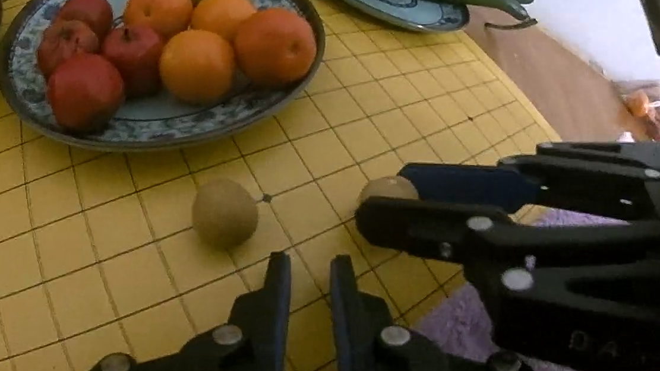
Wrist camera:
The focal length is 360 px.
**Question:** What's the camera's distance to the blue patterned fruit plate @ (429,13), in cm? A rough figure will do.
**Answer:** About 27 centimeters from the camera.

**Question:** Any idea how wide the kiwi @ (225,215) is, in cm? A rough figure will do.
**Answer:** 2 centimeters wide.

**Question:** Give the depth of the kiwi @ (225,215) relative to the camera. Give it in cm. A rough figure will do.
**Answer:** It's 12 centimeters away.

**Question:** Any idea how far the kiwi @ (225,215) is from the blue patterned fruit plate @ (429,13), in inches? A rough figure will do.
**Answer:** roughly 10 inches

